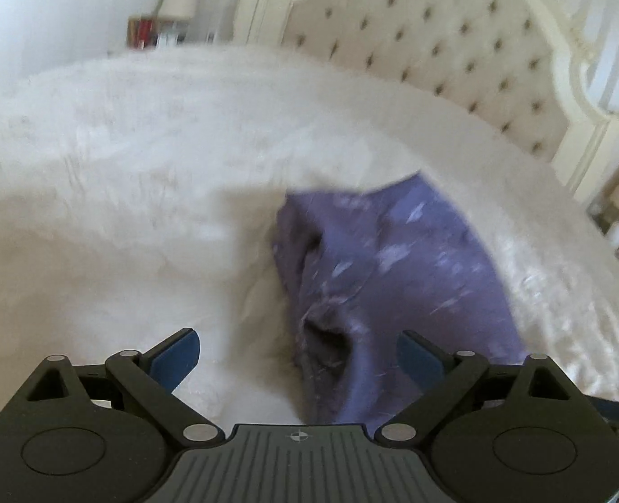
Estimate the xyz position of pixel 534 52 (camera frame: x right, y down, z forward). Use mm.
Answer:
(821, -721, 843)

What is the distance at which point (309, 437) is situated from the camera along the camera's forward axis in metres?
0.060

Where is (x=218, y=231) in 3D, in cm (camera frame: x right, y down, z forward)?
(-7.7, -1.7, 27.8)

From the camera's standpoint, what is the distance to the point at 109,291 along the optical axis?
0.193m

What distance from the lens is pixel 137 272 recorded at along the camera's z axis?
0.214 meters

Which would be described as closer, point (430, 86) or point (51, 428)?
point (51, 428)

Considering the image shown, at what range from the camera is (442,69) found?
1028 mm

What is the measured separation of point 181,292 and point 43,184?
208 millimetres

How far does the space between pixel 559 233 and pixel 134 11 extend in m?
1.900

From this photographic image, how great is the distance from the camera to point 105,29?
109.7 centimetres

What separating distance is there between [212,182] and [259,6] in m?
1.294

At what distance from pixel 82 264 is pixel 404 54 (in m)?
1.249

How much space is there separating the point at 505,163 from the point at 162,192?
2.707 feet

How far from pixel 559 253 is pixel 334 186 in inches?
16.32

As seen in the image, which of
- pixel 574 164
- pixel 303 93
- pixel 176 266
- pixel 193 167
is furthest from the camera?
pixel 574 164

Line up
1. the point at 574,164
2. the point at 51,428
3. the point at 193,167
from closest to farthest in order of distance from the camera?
1. the point at 51,428
2. the point at 193,167
3. the point at 574,164

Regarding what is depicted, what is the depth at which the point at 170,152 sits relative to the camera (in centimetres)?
37.2

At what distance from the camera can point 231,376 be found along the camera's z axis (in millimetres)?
180

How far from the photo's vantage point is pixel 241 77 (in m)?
0.738

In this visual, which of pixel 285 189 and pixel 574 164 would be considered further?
pixel 574 164

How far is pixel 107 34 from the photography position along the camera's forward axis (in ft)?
3.698

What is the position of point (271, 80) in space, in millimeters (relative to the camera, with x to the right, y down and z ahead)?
(-95, -438, 779)

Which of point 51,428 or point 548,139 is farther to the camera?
point 548,139
